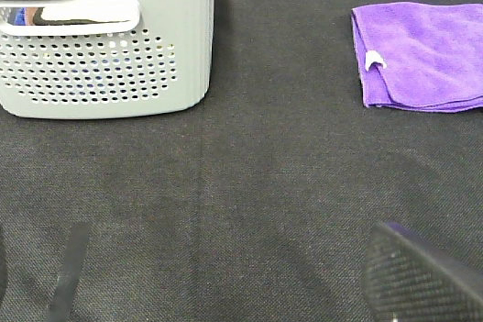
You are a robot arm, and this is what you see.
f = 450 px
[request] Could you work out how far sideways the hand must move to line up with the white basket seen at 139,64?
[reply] About 46 millimeters left.
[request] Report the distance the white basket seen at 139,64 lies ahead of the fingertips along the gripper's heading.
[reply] 317 millimeters ahead.
